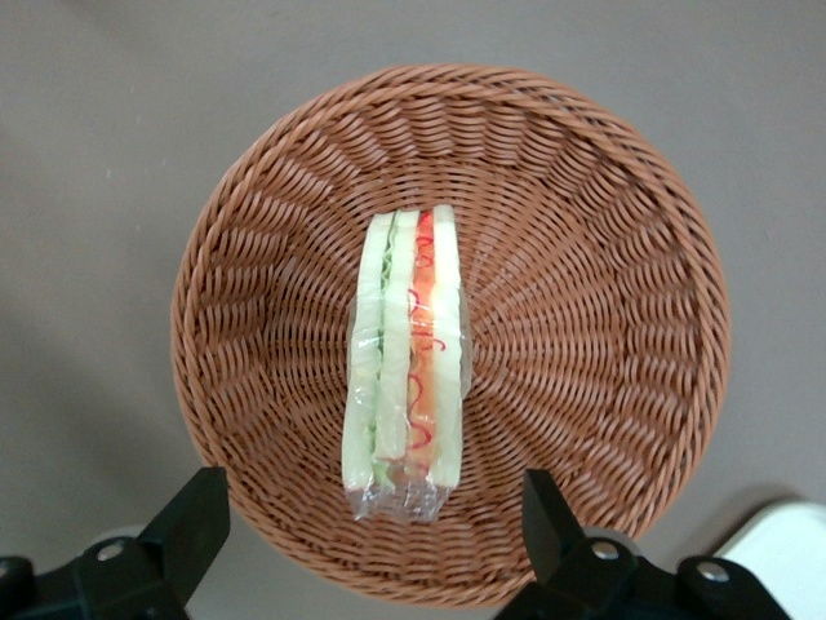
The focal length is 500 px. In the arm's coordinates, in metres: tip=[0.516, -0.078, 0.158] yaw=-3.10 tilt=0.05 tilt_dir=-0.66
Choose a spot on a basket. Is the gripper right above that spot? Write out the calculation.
Basket: pixel (608, 323)
Where the gripper would land: (388, 439)
Offset right in the image ≈ 0.120 m
Offset up in the image ≈ 0.029 m
Image right, in the arm's axes = (cos(yaw), sin(yaw)) = (cos(-3.10), sin(-3.10)) = (-0.999, -0.042)
Image up, in the arm's axes = (-sin(yaw), cos(yaw)) = (0.042, -0.999)
Move = offset right × image right + offset up × image up = 0.120 × (-0.999, -0.042) + 0.029 × (0.042, -0.999) = (-0.119, -0.034) m
Target = tip + move = (0.516, -0.078) + (-0.119, -0.034) = (0.397, -0.112) m
Distance to move = √((-0.119)² + (-0.034)²) = 0.124 m
Lined up (within 0.02 m)? 0.124 ≥ 0.02, so no
